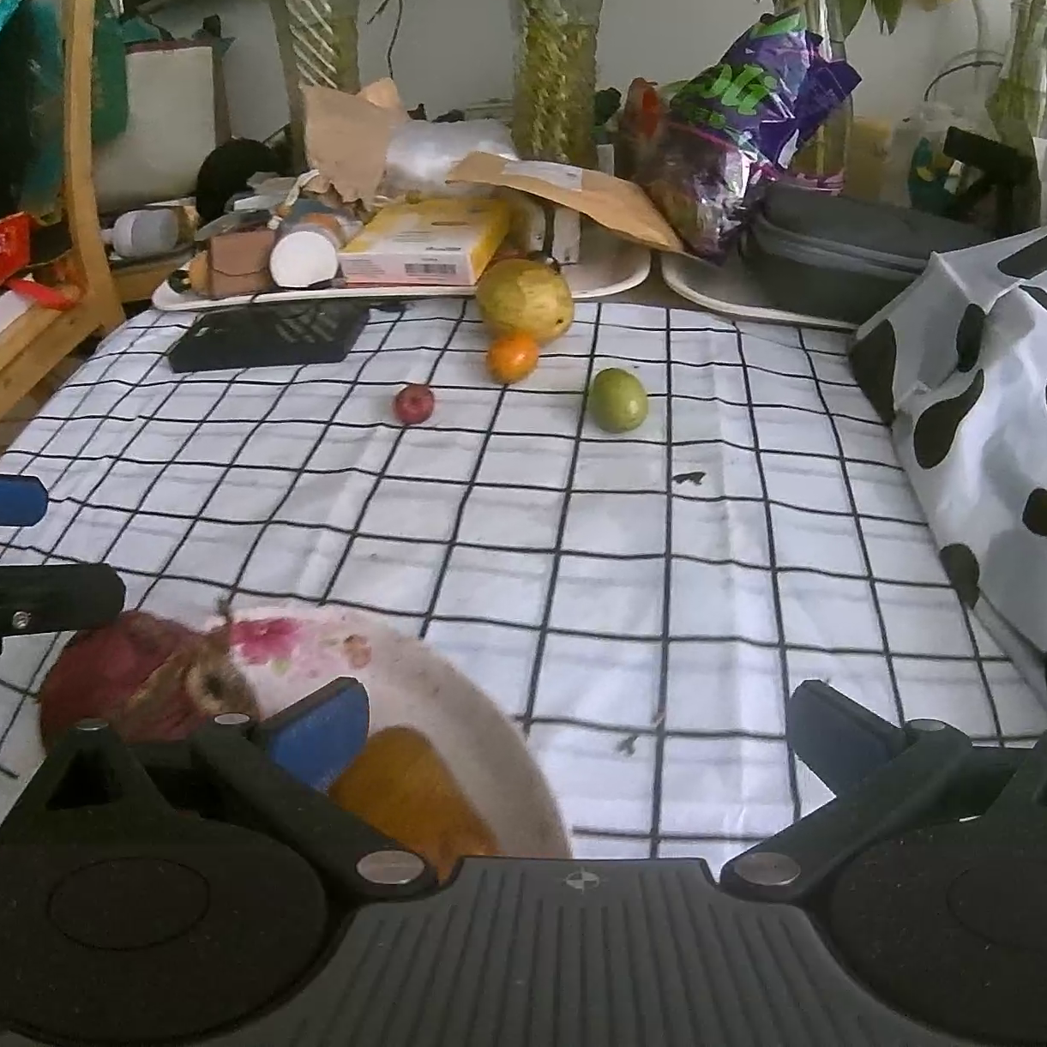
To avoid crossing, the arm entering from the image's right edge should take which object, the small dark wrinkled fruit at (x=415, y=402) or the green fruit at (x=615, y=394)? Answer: the green fruit
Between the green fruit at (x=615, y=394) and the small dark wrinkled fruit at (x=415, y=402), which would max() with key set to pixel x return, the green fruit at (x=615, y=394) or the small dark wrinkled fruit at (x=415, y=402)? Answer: the green fruit
